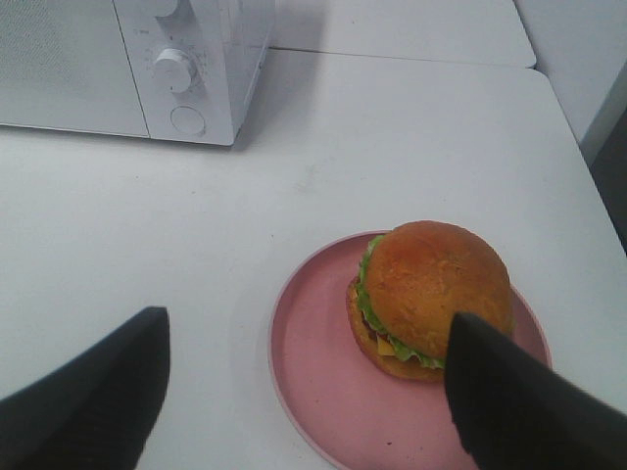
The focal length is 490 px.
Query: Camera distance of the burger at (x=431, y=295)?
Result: 0.309 m
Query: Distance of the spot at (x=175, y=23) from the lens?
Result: 0.435 m
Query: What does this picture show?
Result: It shows a white surface with a burger on a round pink plate, a grey appliance-like object with knobs at the back, and two dark, blurry gripper fingers at the bottom.
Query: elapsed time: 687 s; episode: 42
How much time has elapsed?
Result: The elapsed time is 687 s.
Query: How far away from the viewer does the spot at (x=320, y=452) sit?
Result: 0.319 m
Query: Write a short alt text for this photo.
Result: A burger sits on a pink plate on a white surface, with two dark gripper fingers in front.
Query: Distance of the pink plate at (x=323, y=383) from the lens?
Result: 0.367 m
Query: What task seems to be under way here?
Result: The gripper seems to be either picking up the burger or placing it on the plate, though a single photo can't show which.
